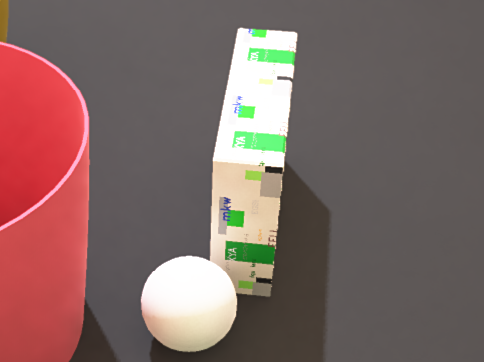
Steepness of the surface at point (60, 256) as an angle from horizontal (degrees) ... 85
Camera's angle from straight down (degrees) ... 50
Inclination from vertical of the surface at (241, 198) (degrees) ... 0
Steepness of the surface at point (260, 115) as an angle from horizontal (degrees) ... 0
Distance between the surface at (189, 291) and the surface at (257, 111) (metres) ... 0.07
